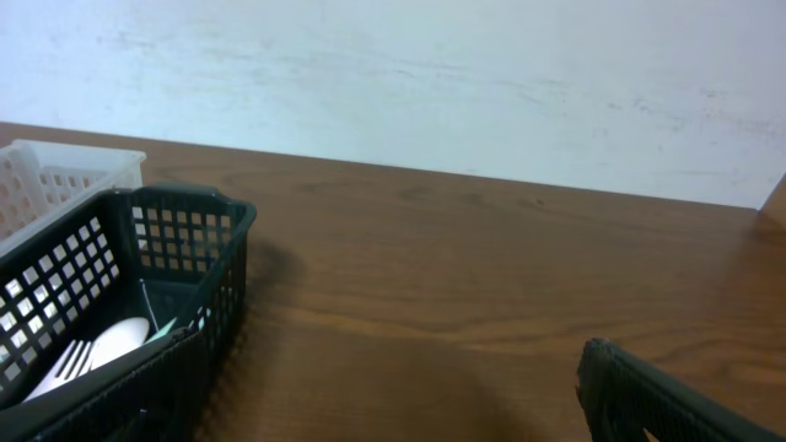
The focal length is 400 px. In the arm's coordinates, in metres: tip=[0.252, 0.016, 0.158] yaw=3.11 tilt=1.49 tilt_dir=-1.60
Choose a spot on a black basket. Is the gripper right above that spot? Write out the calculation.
Black basket: pixel (140, 257)
Where the gripper would land: below the image
Gap right in the image ~ -0.209 m
Gap up in the image ~ 0.213 m
Image right, in the arm's axes = (cos(yaw), sin(yaw)) = (cos(3.11), sin(3.11)) = (-1.000, 0.032)
Image up, in the arm's axes = (-sin(yaw), cos(yaw)) = (-0.032, -1.000)
Move = gap right * image right + gap up * image up = -0.209 * (-1.000, 0.032) + 0.213 * (-0.032, -1.000) = (0.202, -0.220) m
New position = tip + move = (0.252, 0.016) + (0.202, -0.220) = (0.454, -0.204) m
Length of the move = sqrt(0.202**2 + (-0.220)**2) = 0.299 m
Lined up (within 0.02 m)? 0.299 >= 0.02, so no
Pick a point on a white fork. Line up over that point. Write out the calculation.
White fork: pixel (71, 366)
Where the gripper would land: below the image
Gap right in the image ~ -0.207 m
Gap up in the image ~ 0.116 m
Image right, in the arm's axes = (cos(yaw), sin(yaw)) = (cos(3.11), sin(3.11)) = (-1.000, 0.032)
Image up, in the arm's axes = (-sin(yaw), cos(yaw)) = (-0.032, -1.000)
Move = gap right * image right + gap up * image up = -0.207 * (-1.000, 0.032) + 0.116 * (-0.032, -1.000) = (0.203, -0.123) m
New position = tip + move = (0.252, 0.016) + (0.203, -0.123) = (0.455, -0.107) m
Length of the move = sqrt(0.203**2 + (-0.123)**2) = 0.237 m
Lined up already (within 0.02 m)? 0.237 >= 0.02, so no
